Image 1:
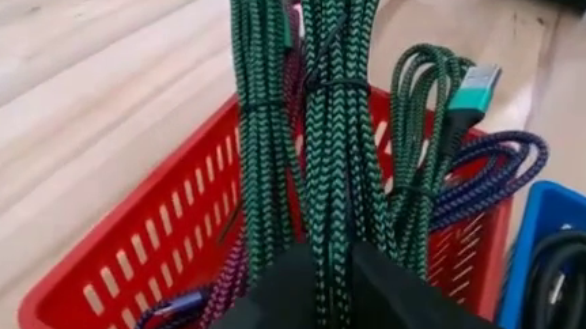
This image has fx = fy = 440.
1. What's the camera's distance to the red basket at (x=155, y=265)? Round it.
15 centimeters
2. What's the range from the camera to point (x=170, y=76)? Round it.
27 centimeters
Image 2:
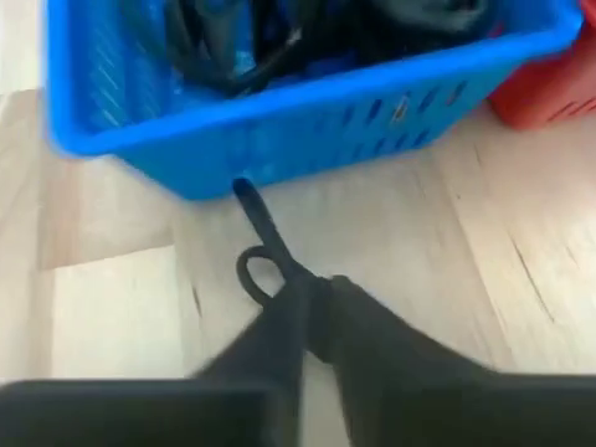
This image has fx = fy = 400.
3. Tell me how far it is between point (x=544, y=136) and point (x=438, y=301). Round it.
7 centimeters
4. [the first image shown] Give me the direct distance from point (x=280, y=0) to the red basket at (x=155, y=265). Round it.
10 centimeters
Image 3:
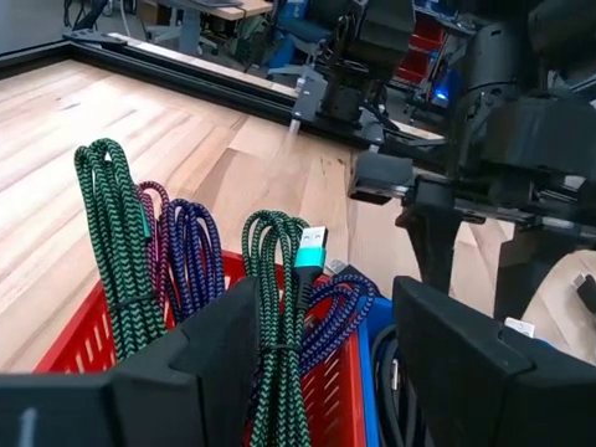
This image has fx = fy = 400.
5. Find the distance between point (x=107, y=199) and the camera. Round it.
15 centimeters
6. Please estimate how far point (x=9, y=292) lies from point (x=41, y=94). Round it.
29 centimeters
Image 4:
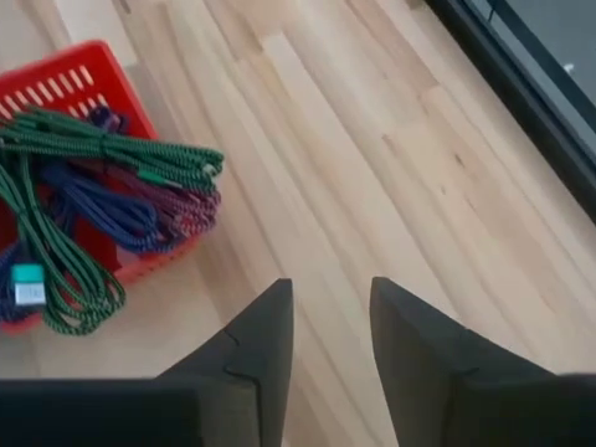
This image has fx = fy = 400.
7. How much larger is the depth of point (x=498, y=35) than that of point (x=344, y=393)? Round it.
8 centimeters
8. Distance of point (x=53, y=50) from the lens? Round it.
32 centimeters
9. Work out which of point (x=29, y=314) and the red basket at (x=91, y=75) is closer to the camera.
Point (x=29, y=314)
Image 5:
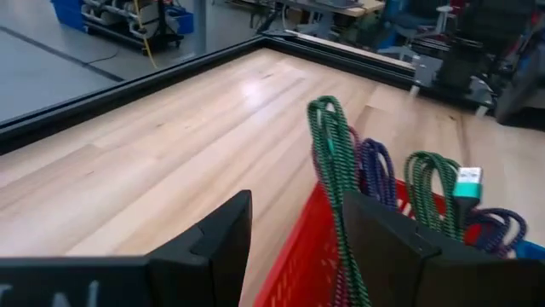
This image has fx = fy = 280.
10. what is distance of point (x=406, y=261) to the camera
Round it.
7 centimeters
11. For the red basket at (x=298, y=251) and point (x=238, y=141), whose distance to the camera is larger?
Point (x=238, y=141)
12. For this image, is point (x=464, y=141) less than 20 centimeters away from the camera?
No
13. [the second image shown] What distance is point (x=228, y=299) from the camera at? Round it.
12 centimeters
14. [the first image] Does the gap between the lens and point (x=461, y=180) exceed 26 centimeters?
No
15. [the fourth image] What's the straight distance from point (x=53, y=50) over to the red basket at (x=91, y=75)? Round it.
9 centimeters
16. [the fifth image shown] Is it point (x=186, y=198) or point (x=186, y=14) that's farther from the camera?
Point (x=186, y=14)
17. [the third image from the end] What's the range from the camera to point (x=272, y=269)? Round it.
19 centimeters
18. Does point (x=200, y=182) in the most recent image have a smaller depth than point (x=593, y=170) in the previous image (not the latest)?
Yes
